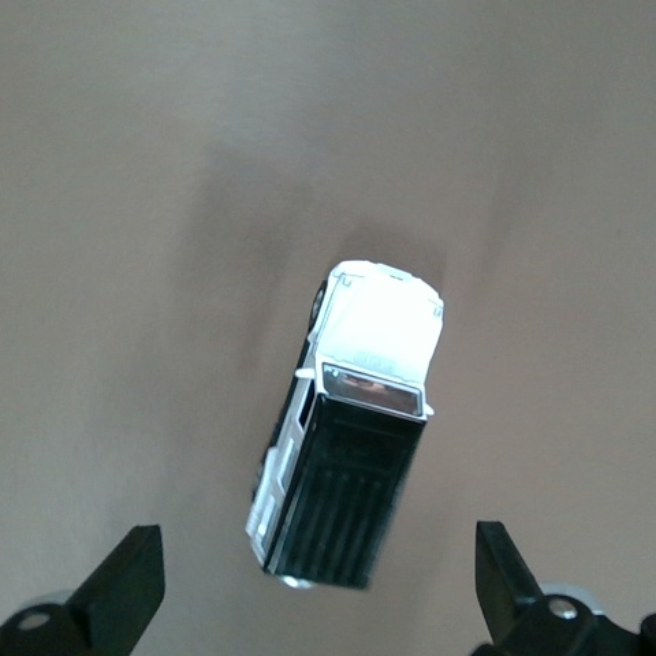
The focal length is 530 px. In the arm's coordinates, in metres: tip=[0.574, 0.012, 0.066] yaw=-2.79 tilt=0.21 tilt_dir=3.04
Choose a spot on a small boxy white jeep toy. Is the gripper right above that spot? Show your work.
Small boxy white jeep toy: pixel (349, 431)
Where the gripper would land: (313, 499)
Error right in the picture ≈ 0.013 m
Error up in the picture ≈ 0.025 m
Picture right, in the arm's axes = (cos(yaw), sin(yaw)) = (cos(-2.79), sin(-2.79)) = (-0.939, -0.344)
Picture up, in the arm's axes = (-sin(yaw), cos(yaw)) = (0.344, -0.939)
Move = error right * picture right + error up * picture up = 0.013 * (-0.939, -0.344) + 0.025 * (0.344, -0.939) = (-0.004, -0.028) m
Target = tip + move = (0.574, 0.012) + (-0.004, -0.028) = (0.570, -0.016) m
Distance to move = sqrt((-0.004)^2 + (-0.028)^2) = 0.028 m
Lined up (within 0.02 m)? 0.028 >= 0.02, so no
